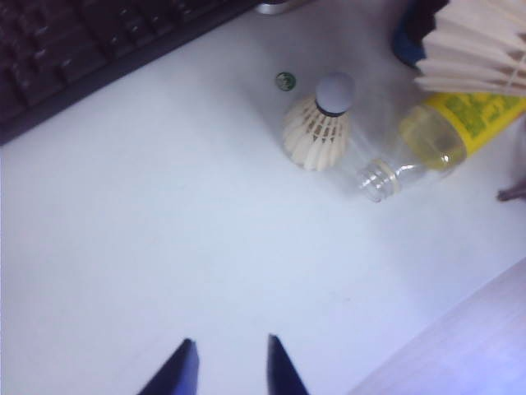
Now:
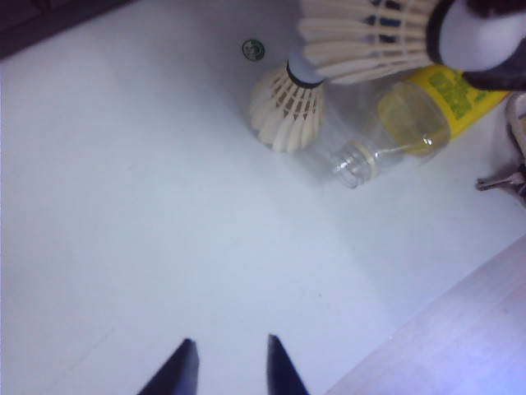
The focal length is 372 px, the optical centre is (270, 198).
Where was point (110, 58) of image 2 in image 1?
[164, 96]
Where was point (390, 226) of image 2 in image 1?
[415, 236]
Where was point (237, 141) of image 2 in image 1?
[272, 163]
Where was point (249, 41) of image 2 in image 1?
[282, 74]
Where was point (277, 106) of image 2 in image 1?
[307, 132]
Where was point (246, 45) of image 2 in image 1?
[279, 77]
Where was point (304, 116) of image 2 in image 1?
[331, 139]
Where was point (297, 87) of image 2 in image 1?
[324, 116]
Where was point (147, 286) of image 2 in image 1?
[198, 290]
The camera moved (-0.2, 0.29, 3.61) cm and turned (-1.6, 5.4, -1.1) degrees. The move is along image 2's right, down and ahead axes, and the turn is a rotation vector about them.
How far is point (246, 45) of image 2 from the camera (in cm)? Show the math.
Match in image 1: (279, 77)
Lens distortion: small
Without the rotation = (279, 77) rotated by (1.6, -5.4, 1.1) degrees = (246, 65)
Parallax in y = 65 − 45 = 20 px
Pixels from centre = 65 − 198 = -133 px
Depth = (focal length × move down − pixels from centre × move ahead) ÷ parallax = (372 × 0.29 − (-133) × 3.61) ÷ 20 = (107.88 − (-480.13)) ÷ 20 = 588.01 ÷ 20 = 29.4 cm
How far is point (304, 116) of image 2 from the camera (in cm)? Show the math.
Match in image 1: (331, 139)
Lens distortion: small
Without the rotation = (331, 139) rotated by (1.6, -5.4, 1.1) degrees = (297, 130)
Parallax in y = 130 − 116 = 14 px
Pixels from centre = 130 − 198 = -68 px
Depth = (focal length × move down − pixels from centre × move ahead) ÷ parallax = (372 × 0.29 − (-68) × 3.61) ÷ 14 = (107.88 − (-245.48)) ÷ 14 = 353.36 ÷ 14 = 25.2 cm
